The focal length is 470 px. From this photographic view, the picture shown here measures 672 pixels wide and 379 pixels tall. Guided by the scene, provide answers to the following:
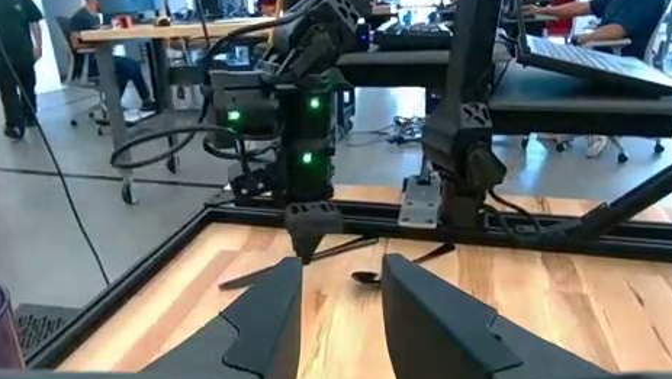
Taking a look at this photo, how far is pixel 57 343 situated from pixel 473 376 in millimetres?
483

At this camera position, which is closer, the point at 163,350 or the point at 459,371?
the point at 459,371

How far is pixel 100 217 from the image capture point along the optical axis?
259.3 centimetres

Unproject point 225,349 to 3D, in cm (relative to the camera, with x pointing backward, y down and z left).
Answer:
(-6.2, 2.2, 1.5)

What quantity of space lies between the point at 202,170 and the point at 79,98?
2.737 m

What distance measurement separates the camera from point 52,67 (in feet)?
16.332

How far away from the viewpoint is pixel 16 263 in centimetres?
213.1

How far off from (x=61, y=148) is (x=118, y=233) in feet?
5.831

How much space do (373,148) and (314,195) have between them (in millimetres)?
3074

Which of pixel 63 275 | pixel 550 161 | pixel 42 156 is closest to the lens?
pixel 63 275

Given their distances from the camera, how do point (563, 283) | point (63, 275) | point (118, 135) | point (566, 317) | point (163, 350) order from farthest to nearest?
point (118, 135) > point (63, 275) > point (563, 283) > point (566, 317) > point (163, 350)

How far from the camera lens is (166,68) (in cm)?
309.0

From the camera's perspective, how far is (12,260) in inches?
85.00

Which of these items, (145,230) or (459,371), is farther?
(145,230)

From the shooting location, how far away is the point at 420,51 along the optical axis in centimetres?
91.2

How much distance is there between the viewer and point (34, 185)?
308.0 centimetres

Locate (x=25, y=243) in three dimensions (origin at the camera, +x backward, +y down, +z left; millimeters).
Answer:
(-2313, 279, 1617)

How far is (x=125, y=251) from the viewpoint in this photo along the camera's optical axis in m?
2.214

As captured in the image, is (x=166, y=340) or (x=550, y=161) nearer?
(x=166, y=340)

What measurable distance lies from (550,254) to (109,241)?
2.226m

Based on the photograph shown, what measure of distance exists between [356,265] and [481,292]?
15.0 cm

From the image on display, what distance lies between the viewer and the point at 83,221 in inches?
99.81

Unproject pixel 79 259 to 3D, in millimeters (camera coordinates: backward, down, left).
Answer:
(-2170, 336, 1242)
